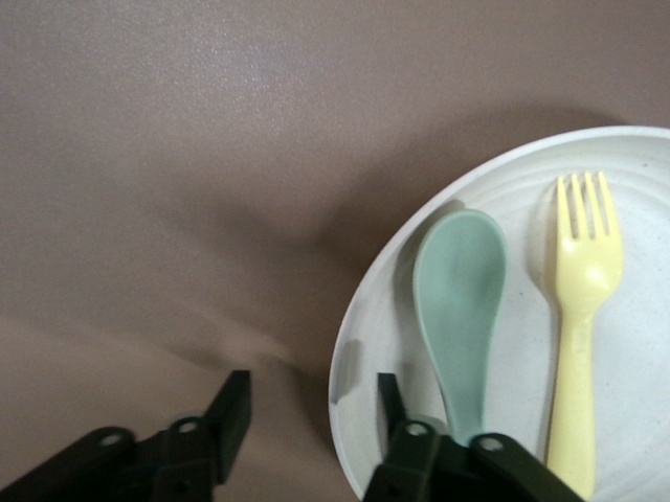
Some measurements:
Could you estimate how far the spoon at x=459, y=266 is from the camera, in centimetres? The spoon at x=459, y=266 appears at a camera distance of 15.9 centimetres.
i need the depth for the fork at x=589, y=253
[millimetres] The depth of the fork at x=589, y=253 is 160 millimetres.
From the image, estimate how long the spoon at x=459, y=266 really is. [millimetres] At its longest, the spoon at x=459, y=266 measures roughly 76 millimetres.
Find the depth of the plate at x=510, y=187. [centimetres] The plate at x=510, y=187 lies at roughly 16.2 centimetres from the camera.
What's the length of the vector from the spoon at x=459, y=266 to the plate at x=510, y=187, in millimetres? Straight-line distance, the spoon at x=459, y=266 to the plate at x=510, y=187: 38 millimetres.
